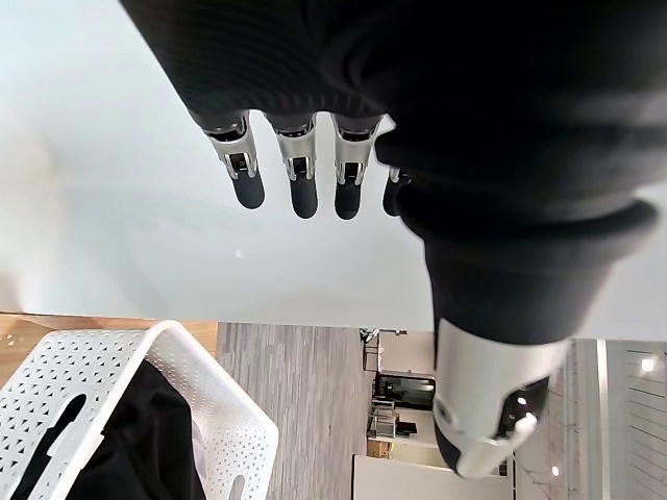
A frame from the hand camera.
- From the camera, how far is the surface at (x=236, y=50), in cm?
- 6.7 cm
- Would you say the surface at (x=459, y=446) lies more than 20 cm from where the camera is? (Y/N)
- N
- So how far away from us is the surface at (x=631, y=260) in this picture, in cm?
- 18.4 cm
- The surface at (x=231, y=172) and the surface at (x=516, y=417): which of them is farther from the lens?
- The surface at (x=231, y=172)
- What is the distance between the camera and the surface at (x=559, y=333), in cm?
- 6.4 cm
